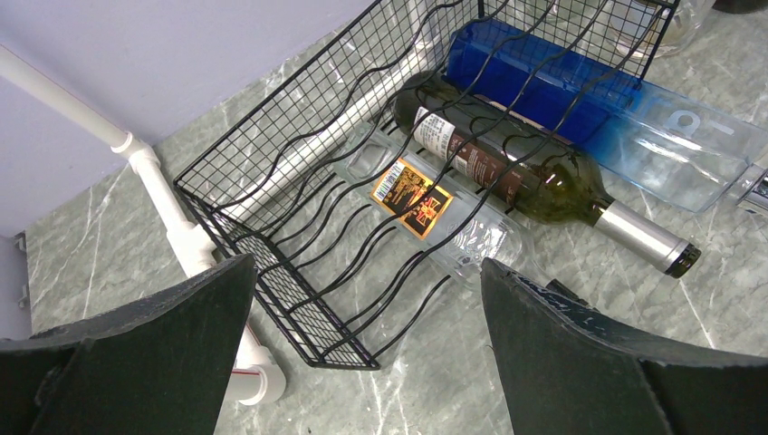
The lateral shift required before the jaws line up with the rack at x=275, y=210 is 0.123 meters left.
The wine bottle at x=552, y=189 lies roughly 0.229 meters from the fingertips.
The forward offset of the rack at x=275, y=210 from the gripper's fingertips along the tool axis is 0.219 meters.
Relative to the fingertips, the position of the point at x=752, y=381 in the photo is lower.
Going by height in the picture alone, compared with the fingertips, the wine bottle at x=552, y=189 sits higher.
